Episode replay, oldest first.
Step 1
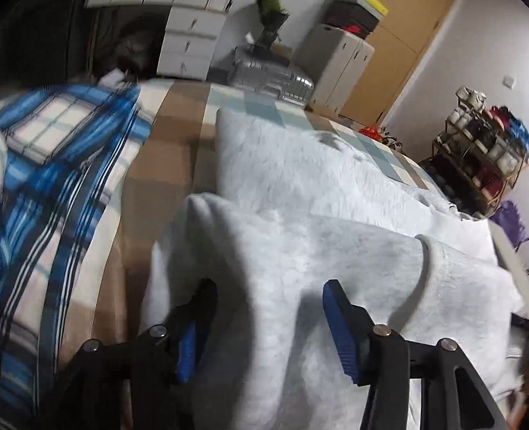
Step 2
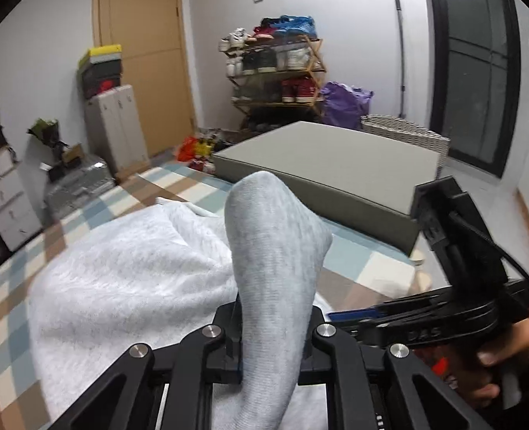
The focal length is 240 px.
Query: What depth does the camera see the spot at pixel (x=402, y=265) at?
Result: about 25.6 centimetres
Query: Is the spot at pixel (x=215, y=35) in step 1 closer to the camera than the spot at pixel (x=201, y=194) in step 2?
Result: nope
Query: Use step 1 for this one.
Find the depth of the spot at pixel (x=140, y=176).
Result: about 19.4 centimetres
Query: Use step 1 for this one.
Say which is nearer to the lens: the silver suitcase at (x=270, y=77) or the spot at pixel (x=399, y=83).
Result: the silver suitcase at (x=270, y=77)
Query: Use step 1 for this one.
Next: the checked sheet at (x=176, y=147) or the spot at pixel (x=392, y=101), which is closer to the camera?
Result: the checked sheet at (x=176, y=147)
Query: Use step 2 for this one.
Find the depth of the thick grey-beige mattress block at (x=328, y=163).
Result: about 39.7 centimetres
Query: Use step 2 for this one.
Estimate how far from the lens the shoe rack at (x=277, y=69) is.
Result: about 128.1 centimetres
